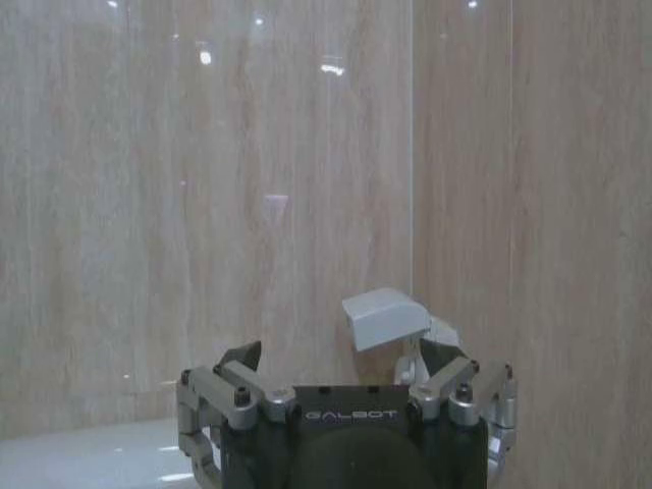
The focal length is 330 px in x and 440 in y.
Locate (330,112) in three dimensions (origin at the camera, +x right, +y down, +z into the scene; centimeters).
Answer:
(0.4, -17.2, 55.4)

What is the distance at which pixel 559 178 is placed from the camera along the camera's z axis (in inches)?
11.28

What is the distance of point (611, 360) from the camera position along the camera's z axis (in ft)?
0.794

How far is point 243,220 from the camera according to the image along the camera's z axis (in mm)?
524

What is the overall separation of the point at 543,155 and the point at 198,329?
18.74 inches

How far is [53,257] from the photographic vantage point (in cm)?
47.7

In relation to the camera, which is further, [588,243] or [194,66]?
[194,66]

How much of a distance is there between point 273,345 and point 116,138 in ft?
1.103

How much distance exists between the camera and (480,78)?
0.397 metres

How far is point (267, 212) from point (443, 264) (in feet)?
0.905

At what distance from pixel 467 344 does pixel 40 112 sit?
2.123 feet

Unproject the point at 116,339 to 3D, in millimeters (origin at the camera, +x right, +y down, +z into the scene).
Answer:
(-315, 100, 489)

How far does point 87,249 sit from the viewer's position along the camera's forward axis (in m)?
0.485

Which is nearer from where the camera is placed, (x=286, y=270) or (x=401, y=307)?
(x=401, y=307)

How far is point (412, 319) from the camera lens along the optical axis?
43.1 cm

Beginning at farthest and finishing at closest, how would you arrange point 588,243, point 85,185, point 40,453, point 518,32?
1. point 85,185
2. point 40,453
3. point 518,32
4. point 588,243

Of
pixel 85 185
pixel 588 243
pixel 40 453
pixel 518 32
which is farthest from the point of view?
pixel 85 185

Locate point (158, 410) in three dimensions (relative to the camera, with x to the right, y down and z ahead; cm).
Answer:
(-25.6, 18.1, 49.6)

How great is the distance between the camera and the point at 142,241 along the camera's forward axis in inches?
19.60

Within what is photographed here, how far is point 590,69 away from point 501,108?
0.329ft

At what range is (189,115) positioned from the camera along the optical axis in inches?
20.30

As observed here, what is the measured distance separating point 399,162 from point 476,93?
0.596 ft

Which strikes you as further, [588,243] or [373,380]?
[373,380]
